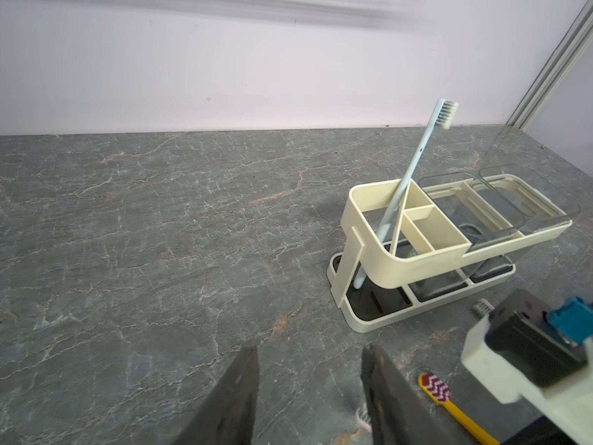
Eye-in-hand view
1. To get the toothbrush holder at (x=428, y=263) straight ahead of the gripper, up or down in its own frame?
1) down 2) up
1
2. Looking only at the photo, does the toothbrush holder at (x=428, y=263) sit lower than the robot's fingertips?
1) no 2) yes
1
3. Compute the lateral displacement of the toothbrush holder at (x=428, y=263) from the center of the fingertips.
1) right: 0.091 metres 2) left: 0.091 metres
1
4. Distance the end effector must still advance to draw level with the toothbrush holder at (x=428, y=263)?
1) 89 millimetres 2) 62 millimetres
1
